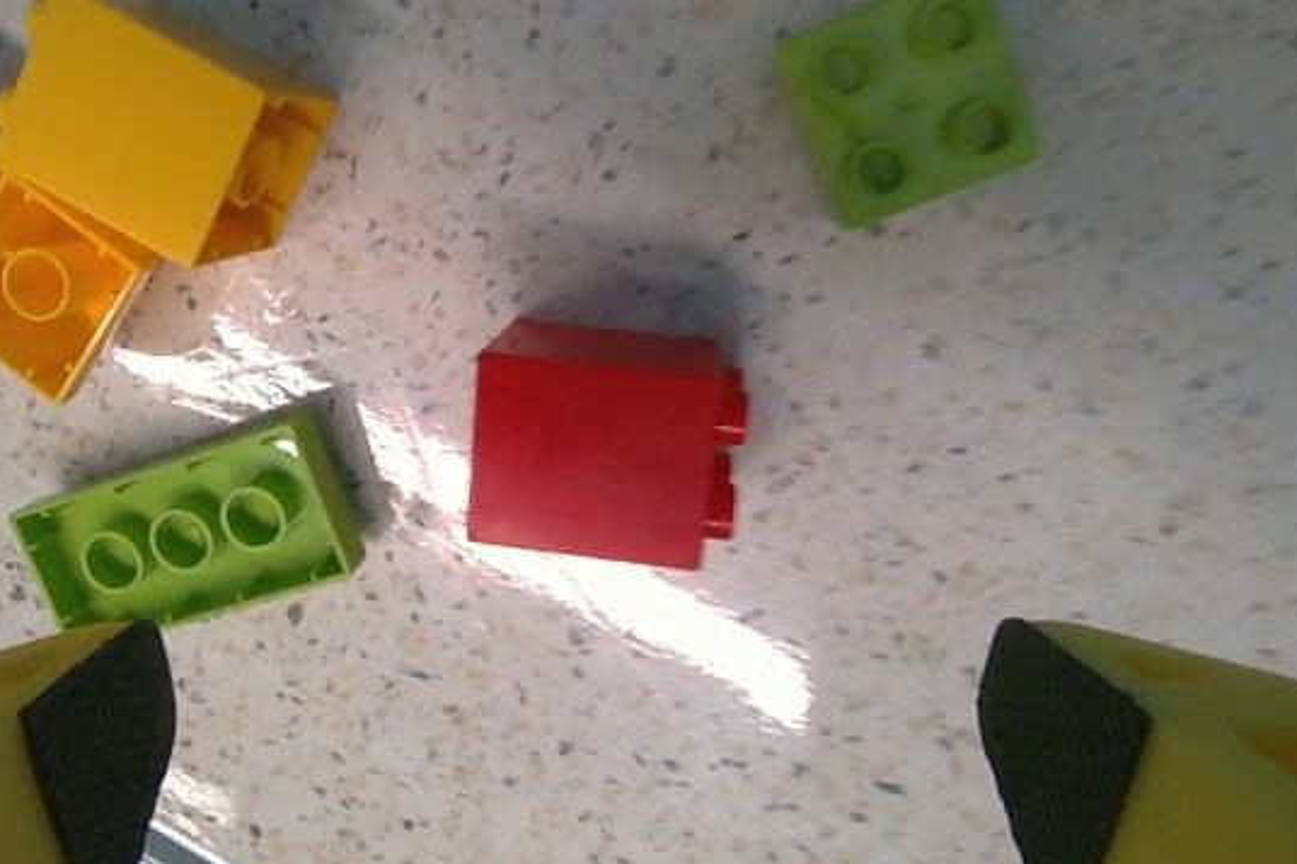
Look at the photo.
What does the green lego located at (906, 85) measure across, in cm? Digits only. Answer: 3.2
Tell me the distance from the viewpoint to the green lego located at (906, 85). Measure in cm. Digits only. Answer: 14.3
